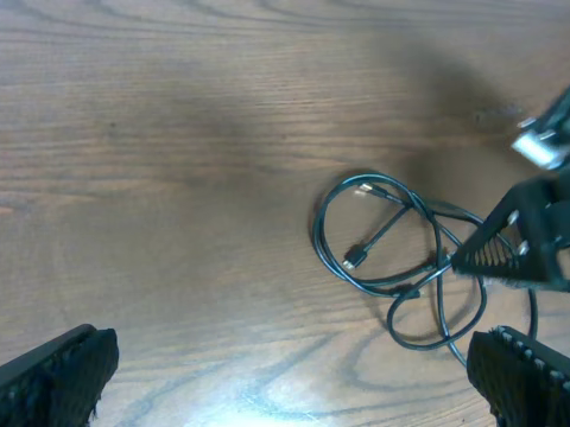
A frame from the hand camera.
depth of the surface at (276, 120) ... 46.0 centimeters
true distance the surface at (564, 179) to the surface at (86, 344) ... 26.4 centimeters
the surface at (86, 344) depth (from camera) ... 8.6 centimeters
